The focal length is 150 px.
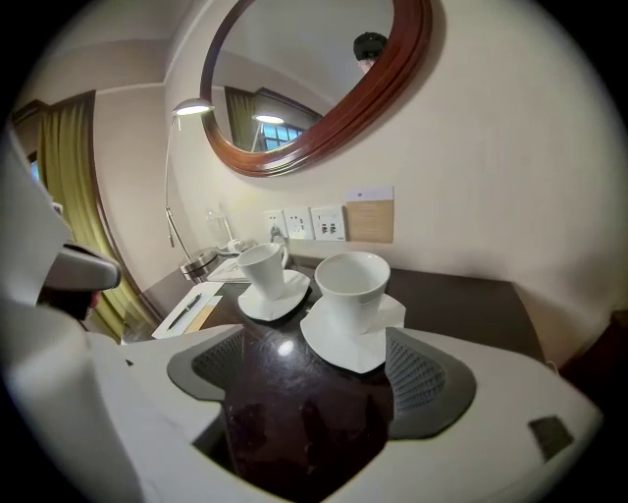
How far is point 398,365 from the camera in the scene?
6.6 centimetres

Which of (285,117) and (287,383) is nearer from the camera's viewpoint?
(287,383)

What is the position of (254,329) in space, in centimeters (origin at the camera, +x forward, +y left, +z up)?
(23.0, 10.6, -13.1)

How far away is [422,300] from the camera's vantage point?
217mm

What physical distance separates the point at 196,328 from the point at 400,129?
54.8 centimetres

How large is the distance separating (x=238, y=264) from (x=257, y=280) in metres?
0.04

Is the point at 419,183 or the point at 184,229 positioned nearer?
the point at 419,183

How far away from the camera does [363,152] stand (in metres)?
0.25

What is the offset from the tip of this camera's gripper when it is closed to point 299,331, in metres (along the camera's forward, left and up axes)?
(0.108, 0.018, -0.068)

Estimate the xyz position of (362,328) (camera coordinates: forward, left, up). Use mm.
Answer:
(176, -60, -97)

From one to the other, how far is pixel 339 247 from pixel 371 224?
4.08 inches

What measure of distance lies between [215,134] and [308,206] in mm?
480

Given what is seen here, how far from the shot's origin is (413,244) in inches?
10.87

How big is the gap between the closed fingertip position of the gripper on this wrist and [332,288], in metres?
0.08

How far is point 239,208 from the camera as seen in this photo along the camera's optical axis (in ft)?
1.75

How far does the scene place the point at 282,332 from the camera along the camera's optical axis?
218mm

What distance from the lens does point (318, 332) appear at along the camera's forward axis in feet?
0.66

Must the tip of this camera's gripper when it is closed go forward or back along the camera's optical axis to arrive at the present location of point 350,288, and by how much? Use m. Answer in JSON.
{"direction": "forward", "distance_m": 0.092}

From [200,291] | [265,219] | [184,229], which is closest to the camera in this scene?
[200,291]

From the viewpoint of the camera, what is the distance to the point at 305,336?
0.20 m

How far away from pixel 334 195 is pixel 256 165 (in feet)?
0.80

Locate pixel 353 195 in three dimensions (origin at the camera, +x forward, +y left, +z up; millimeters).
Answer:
(299, -81, 127)

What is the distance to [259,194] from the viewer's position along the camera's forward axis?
44.2 cm

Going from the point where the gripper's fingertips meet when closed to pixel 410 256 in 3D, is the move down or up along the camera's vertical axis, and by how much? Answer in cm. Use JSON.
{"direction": "up", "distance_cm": 4.7}

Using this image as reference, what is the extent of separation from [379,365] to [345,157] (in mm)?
355

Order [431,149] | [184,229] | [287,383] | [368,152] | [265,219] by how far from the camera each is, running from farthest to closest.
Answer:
1. [184,229]
2. [265,219]
3. [368,152]
4. [431,149]
5. [287,383]

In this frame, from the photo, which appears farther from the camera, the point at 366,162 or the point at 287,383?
the point at 366,162
